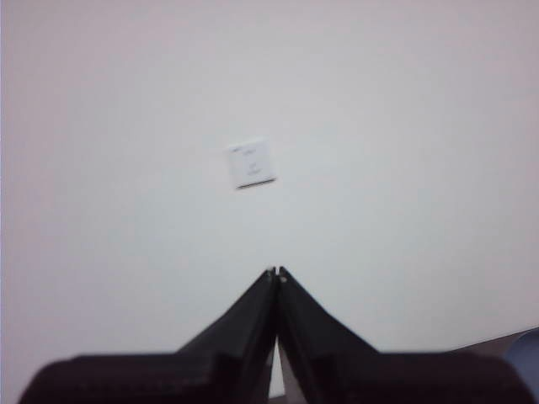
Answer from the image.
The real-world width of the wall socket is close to 10 cm.
